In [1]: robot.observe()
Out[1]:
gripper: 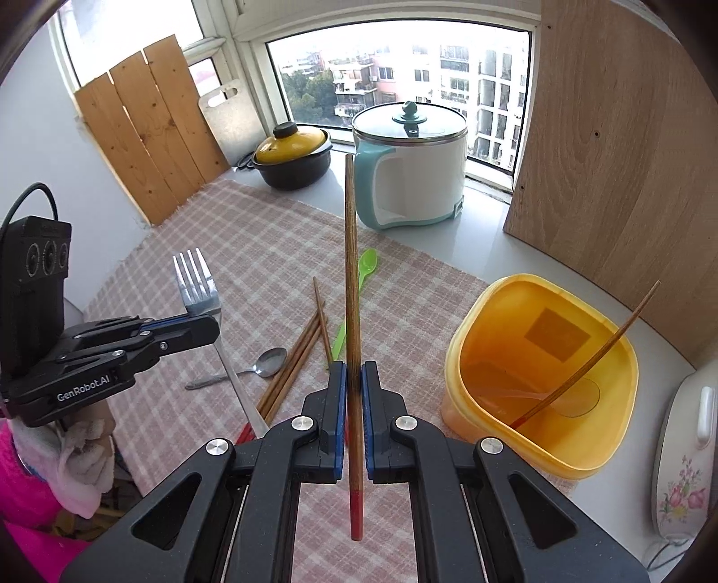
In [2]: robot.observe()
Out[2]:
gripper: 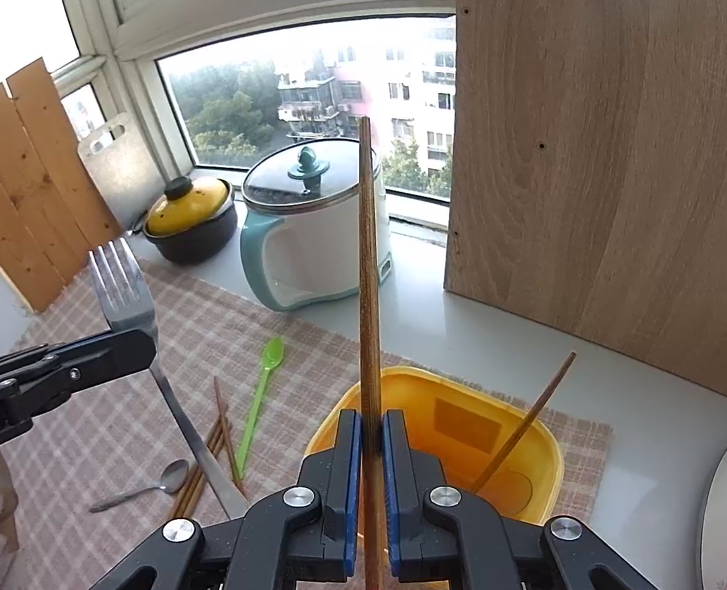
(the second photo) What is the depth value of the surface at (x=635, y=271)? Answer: 32.2 cm.
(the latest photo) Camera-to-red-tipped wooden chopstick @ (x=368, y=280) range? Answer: 15.8 cm.
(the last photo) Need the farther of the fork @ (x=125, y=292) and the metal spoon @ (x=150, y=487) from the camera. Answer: The metal spoon.
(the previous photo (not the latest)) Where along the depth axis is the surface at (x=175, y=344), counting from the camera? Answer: 13.5 cm.
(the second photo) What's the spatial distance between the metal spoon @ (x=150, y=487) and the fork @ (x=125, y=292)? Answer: 31.1 cm.
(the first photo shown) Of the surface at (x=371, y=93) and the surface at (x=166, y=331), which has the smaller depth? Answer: The surface at (x=166, y=331).
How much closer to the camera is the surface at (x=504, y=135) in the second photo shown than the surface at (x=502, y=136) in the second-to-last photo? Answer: 5.2 cm.
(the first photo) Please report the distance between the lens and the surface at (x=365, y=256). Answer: 37.6 cm.
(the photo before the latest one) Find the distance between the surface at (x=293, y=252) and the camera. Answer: 41.5 cm.
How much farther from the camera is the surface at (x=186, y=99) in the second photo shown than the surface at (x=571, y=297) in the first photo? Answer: 52.4 cm.
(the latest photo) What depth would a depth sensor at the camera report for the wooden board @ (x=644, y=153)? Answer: 25.8 cm.
